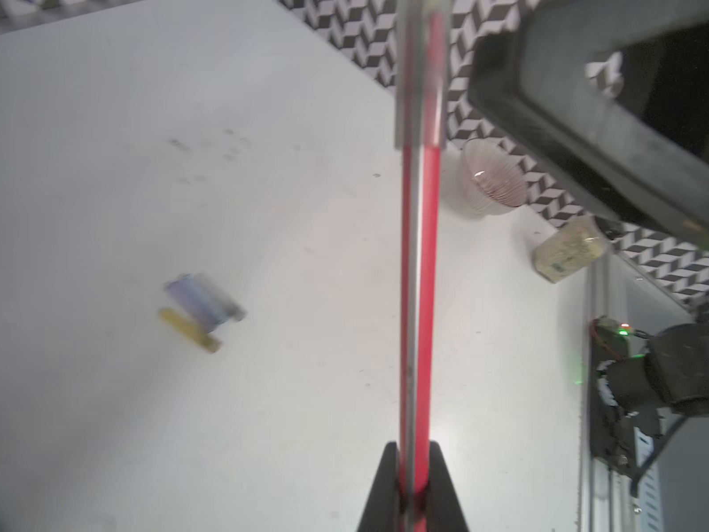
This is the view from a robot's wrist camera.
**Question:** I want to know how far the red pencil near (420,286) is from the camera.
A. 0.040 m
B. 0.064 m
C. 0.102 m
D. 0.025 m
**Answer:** B

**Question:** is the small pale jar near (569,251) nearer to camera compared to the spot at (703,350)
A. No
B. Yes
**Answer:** A

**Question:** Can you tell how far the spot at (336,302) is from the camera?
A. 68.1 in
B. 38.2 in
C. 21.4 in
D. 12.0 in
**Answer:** D

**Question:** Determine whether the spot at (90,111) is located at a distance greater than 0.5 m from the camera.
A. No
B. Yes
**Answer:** A

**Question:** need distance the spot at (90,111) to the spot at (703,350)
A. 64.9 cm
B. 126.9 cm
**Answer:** A

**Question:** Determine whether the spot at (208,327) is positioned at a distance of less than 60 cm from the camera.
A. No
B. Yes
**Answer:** B

